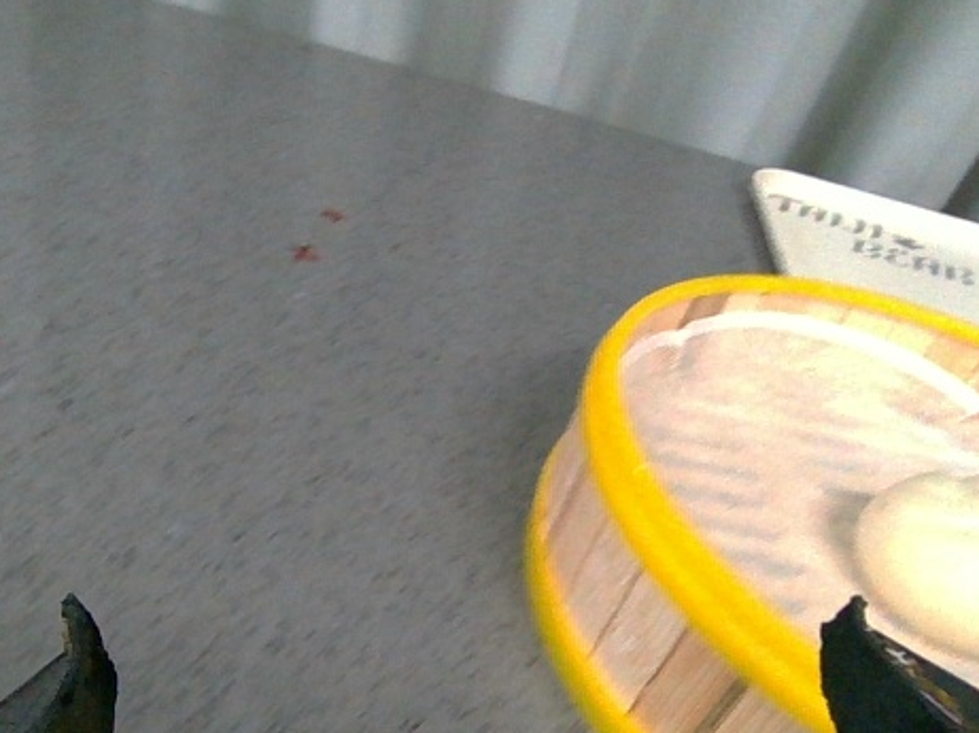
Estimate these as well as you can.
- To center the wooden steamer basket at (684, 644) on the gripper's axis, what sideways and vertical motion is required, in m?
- 0.059m to the right, 0.057m down
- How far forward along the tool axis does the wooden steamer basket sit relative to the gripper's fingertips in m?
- 0.068m
